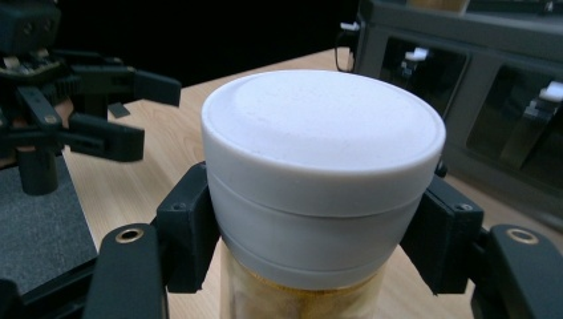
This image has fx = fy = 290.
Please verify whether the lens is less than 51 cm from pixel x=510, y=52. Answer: yes
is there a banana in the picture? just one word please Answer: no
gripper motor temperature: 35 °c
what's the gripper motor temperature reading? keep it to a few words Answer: 35 °c
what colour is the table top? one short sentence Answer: the table top is a light wood colour.
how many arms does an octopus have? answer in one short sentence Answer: an octopus has eight arms.
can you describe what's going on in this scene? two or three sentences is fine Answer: a black gripper is holding a container with a big white lid above a light wooden table. another black robotic gripper is visible on the left, and there's a dark unit with shiny panels on the right. the background at the top is very dark.
